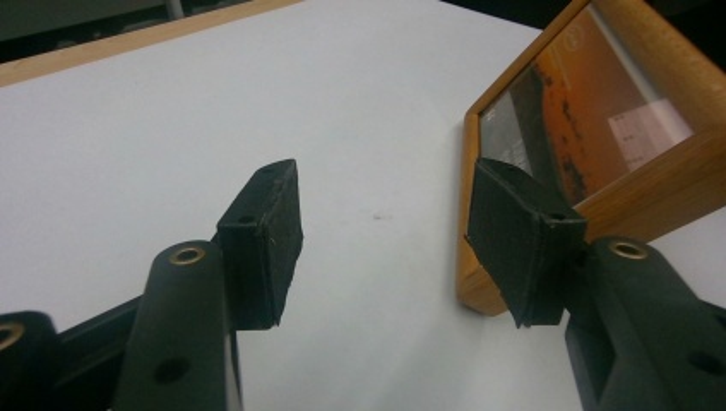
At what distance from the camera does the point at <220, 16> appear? Approx. 440 mm.
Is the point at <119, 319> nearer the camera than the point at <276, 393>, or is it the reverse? The point at <119, 319>.
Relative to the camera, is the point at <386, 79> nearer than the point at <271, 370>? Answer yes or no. No.
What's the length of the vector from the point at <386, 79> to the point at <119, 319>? Approx. 322 mm.
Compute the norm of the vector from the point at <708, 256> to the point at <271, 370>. Approx. 257 mm.
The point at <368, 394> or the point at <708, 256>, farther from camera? The point at <708, 256>.
